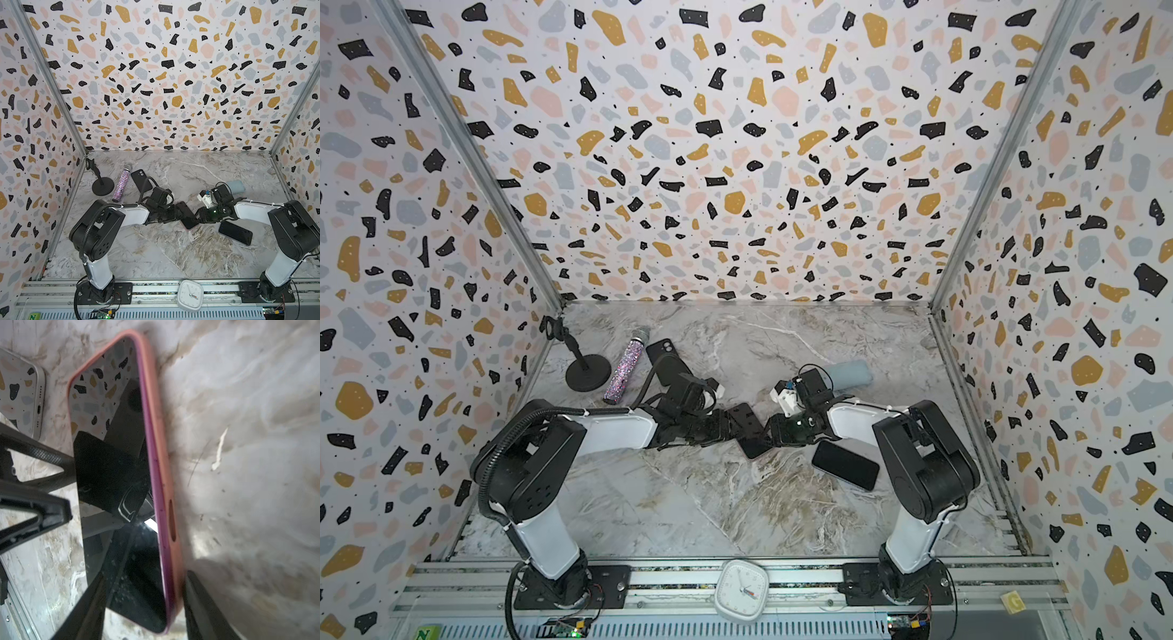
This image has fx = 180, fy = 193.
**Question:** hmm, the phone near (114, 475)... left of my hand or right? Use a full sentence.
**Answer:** Aligning the TCP with the phone near (114, 475) requires a shift to the left.

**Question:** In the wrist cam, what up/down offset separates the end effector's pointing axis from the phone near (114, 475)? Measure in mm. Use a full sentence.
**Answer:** The up/down offset of the phone near (114, 475) from the tool axis, in the gripper frame, is 42 millimeters up.

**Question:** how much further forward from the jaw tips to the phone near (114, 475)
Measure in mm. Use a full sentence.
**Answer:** For the fingertips to be even with the phone near (114, 475), the arm must advance 33 millimeters.

